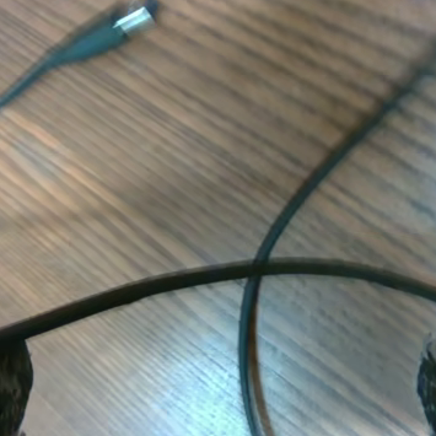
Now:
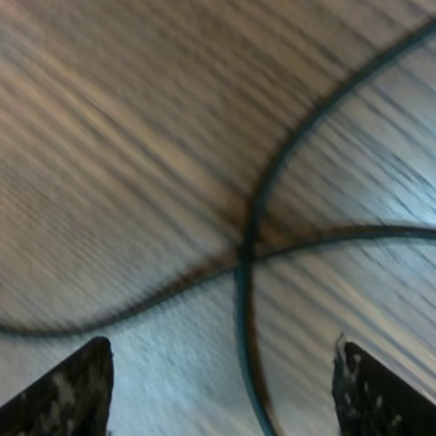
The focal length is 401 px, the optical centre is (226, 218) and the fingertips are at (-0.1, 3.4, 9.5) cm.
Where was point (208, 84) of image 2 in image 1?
[197, 188]
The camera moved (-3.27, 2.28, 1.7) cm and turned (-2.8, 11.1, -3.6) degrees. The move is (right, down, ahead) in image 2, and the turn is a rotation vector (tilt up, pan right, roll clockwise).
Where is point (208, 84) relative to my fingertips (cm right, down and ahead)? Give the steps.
Same point in image 1: (197, 188)
Lens distortion: small
Corrected for the turn = (197, 188) rotated by (2.8, -11.1, 3.6) degrees = (119, 162)
Shift in x = 119 - 208 = -89 px
Pixels from centre = 119 - 226 = -107 px
Depth = (focal length * move right - pixels from centre * move ahead) / shift = (401 * (-3.27) - (-107) * 1.7) / (-89) = (-1311.27 - (-181.9)) / (-89) = -1129.37 / (-89) = 12.7 cm
Right of the camera = (x - centre x) * depth / focal length = (208 - 226) * 12.7 / 401 = -0.6 cm
Down from the camera = (y - centre y) * depth / focal length = (84 - 218) * 12.7 / 401 = -4.2 cm
From the fingertips = (right, down, depth) - fingertips = (-0.6, -4.2, 12.7) - (-0.1, 3.4, 9.5) = (-0.5, -7.6, 3.2) cm
Would the fingertips close on that exact spot? no
